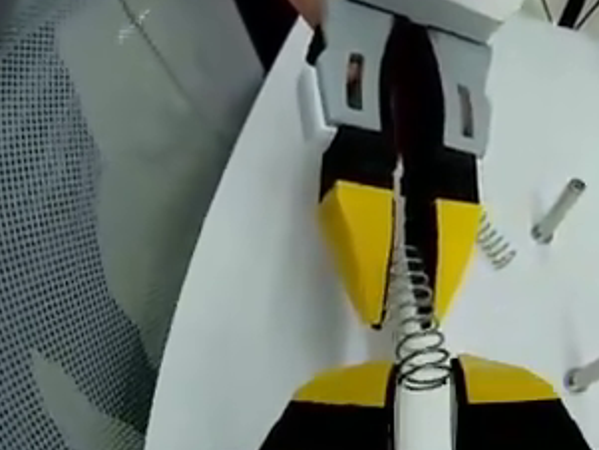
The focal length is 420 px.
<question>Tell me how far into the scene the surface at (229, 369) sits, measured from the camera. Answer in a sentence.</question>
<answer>The surface at (229, 369) appears at a camera distance of 219 mm.</answer>
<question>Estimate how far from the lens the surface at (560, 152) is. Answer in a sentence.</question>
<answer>By my estimate, the surface at (560, 152) is 311 mm from the camera.</answer>
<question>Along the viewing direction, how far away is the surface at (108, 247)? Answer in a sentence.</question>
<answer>The estimated depth of the surface at (108, 247) from the camera is 242 mm.</answer>
